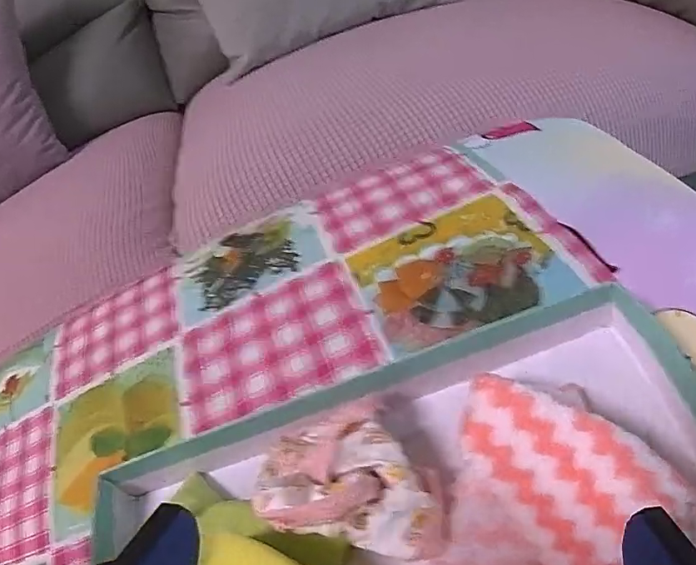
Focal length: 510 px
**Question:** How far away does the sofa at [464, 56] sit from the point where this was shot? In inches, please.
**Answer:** 23 inches

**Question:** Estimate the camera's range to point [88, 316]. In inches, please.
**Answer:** 16 inches

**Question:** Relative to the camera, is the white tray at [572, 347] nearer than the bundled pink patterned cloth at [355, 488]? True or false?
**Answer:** False

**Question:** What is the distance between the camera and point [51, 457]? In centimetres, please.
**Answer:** 31 centimetres

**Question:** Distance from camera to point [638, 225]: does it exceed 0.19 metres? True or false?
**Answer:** True

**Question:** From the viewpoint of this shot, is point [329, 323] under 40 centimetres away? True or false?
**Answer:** True

